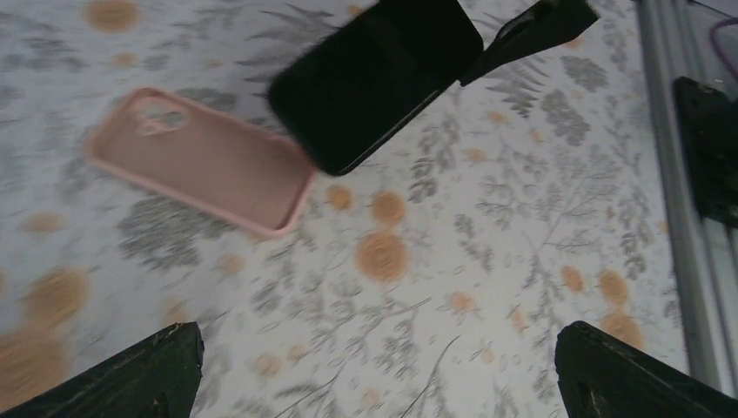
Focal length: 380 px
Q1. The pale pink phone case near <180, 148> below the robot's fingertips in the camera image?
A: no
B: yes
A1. A

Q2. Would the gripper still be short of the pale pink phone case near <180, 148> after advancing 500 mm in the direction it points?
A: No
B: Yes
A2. A

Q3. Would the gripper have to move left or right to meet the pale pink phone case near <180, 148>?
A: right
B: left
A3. B

